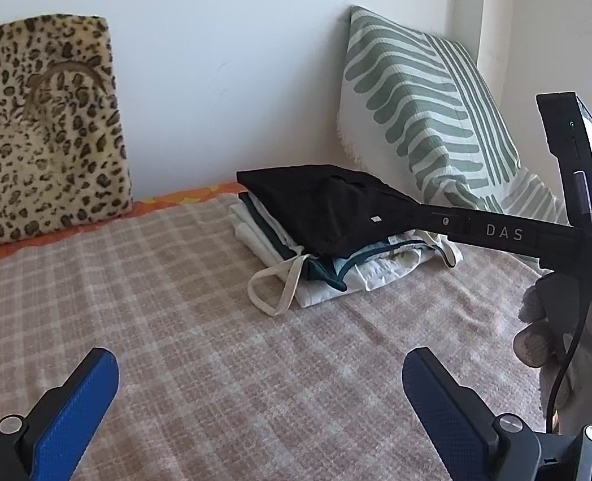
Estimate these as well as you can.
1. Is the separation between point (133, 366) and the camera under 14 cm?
No
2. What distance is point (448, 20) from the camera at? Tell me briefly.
Close to 94.8 cm.
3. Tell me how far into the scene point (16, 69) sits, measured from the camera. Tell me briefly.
Maybe 35.3 cm.
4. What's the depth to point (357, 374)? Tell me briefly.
The camera is 30.0 cm from point (357, 374).
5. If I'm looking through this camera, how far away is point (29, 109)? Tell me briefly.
39.2 cm.
